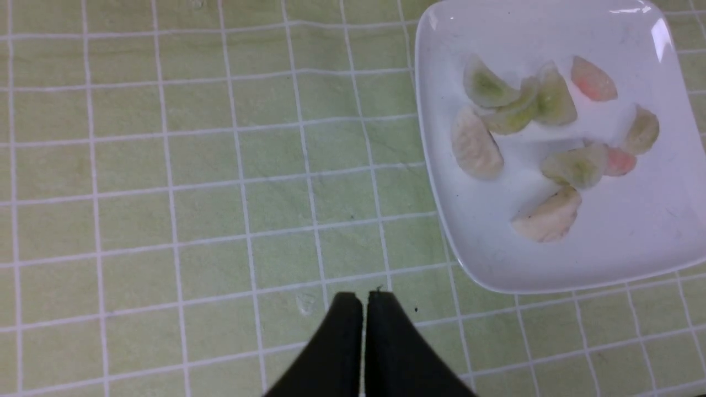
### Depth check: which is nearer the camera, the spot at pixel (197, 226) or the spot at pixel (534, 148)?
The spot at pixel (197, 226).

### Which sits further from the lens, the spot at pixel (410, 26) or the spot at pixel (170, 203)?
The spot at pixel (410, 26).

### How distant is the spot at pixel (410, 26) from the spot at pixel (402, 225)?
17.0 cm.

